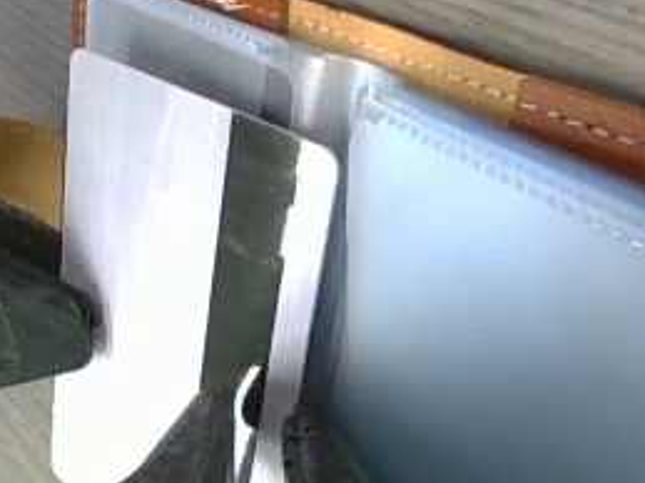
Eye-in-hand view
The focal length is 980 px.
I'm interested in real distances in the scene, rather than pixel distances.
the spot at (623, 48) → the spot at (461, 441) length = 4.8cm
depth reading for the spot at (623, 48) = 10.6cm
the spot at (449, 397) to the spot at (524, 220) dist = 2.4cm
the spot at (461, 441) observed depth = 11.6cm
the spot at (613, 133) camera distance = 10.6cm
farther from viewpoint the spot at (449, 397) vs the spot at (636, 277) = the spot at (449, 397)
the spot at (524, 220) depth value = 10.6cm
